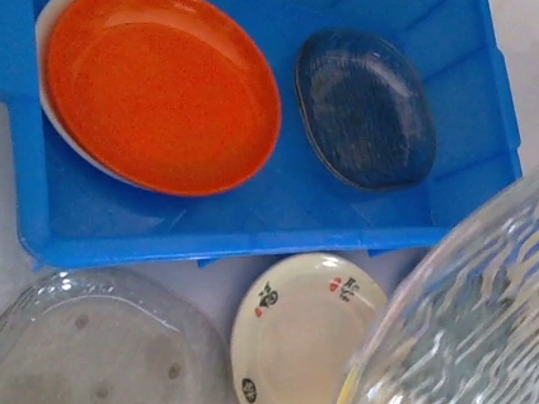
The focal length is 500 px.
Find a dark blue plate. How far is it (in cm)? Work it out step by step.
Pixel: (365, 108)
Opposite edges: (341, 28), (388, 190)
Size in pixels = √((388 - 341)² + (190 - 28)²) = 169 px
True size ≈ 14.3 cm
Depth = focal length × true size / size in pixels = 500 × 14.3 / 169 = 42.3 cm
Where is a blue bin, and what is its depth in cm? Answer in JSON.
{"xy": [28, 146], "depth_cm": 21.4}
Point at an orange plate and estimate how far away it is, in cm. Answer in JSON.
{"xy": [164, 83], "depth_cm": 33.5}
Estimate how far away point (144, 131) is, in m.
0.320
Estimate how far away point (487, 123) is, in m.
0.424
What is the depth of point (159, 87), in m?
0.333
